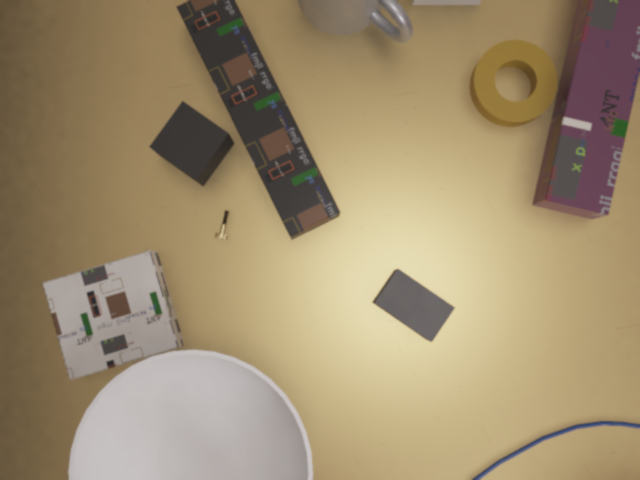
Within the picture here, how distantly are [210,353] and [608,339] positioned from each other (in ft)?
0.995

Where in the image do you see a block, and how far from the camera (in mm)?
(413,305), 608 mm

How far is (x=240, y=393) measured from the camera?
2.047 ft

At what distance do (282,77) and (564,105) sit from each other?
0.215m

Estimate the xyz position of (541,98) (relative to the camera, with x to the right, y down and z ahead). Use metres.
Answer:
(0.168, -0.107, 0.633)

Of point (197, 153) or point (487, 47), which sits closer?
point (197, 153)

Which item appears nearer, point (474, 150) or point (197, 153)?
point (197, 153)

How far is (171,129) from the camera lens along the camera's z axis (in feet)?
1.997

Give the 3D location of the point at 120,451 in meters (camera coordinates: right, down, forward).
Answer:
(-0.148, 0.157, 0.619)

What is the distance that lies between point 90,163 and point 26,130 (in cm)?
5.7

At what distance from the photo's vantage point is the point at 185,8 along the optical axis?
61.6cm

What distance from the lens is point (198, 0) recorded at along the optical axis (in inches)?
24.28

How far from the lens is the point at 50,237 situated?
646mm

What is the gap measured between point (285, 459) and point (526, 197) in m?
0.271

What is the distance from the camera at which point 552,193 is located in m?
0.610

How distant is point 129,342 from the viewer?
0.611 meters

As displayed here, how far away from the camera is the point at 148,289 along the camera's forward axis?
2.013ft
